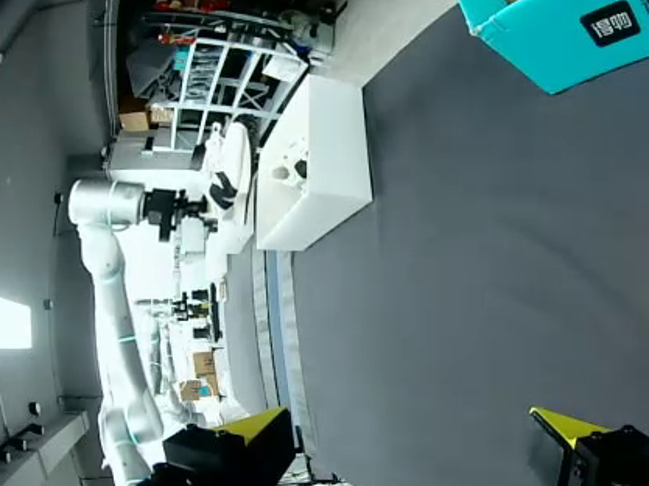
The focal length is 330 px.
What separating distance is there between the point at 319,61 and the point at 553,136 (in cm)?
341.8

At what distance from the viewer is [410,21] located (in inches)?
73.46

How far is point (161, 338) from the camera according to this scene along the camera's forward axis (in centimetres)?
156.9

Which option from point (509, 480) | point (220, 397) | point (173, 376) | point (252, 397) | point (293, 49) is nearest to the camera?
point (509, 480)

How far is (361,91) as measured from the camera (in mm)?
733

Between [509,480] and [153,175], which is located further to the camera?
[153,175]

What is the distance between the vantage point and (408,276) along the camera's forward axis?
1.757 ft

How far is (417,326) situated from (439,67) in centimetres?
45.8

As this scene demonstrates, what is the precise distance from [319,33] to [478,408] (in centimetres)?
355.9

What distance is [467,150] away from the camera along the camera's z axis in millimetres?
434

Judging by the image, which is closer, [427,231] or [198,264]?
[427,231]

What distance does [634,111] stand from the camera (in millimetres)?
210

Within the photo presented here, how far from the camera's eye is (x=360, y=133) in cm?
68.4

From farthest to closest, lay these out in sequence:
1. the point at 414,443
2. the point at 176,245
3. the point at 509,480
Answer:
1. the point at 176,245
2. the point at 414,443
3. the point at 509,480

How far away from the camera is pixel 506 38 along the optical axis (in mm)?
241

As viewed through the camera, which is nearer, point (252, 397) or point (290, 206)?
point (290, 206)

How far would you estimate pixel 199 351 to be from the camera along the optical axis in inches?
164.41

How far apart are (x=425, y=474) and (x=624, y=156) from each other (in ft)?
1.923

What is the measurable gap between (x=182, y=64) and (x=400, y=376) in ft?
12.124

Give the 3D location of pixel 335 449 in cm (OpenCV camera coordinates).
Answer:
(0.2, 56.5, 78.3)

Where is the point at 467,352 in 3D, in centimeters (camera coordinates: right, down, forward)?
(19.7, 15.3, 40.6)

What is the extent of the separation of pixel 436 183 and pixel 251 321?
138.1 cm

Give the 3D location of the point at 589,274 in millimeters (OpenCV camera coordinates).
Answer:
(273, 24, 259)
